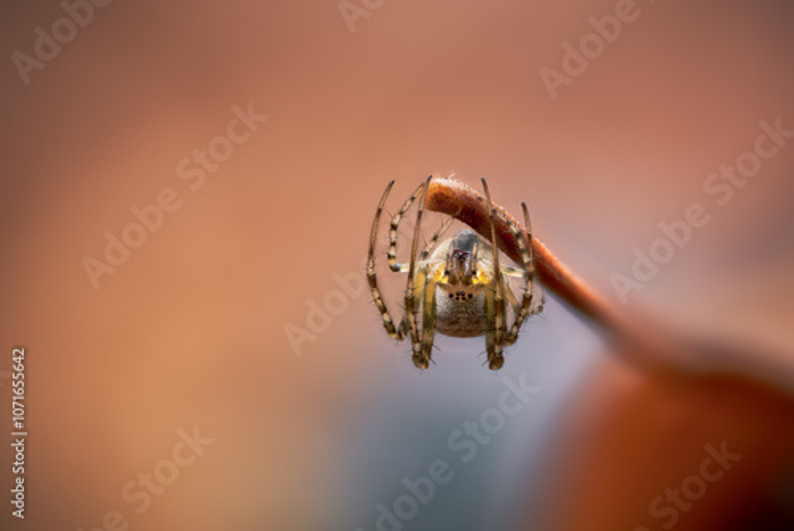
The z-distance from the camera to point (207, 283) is 9.2 centimeters.
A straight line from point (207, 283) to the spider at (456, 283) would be 3.6 centimeters long.
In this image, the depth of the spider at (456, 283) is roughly 6.3 centimeters.
